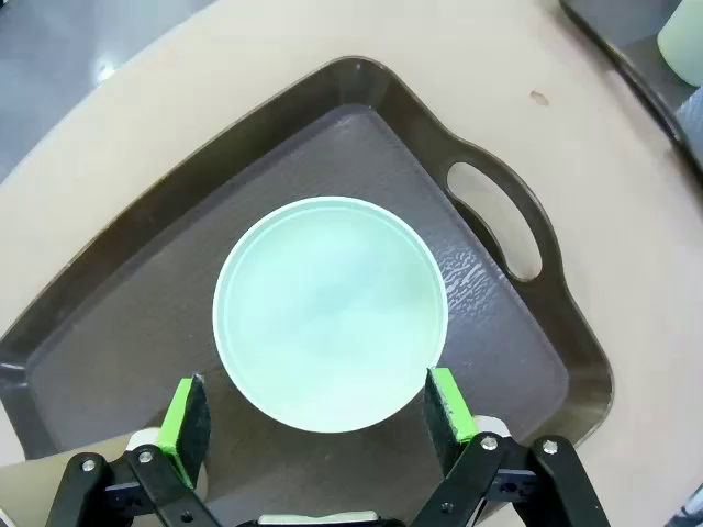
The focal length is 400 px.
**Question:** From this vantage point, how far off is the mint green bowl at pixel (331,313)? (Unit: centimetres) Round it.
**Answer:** 20

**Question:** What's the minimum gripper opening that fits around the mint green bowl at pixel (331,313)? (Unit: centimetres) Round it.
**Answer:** 11

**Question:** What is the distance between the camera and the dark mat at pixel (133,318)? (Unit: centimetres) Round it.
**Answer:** 25

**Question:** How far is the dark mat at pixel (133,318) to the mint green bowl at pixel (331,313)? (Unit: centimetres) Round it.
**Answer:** 15

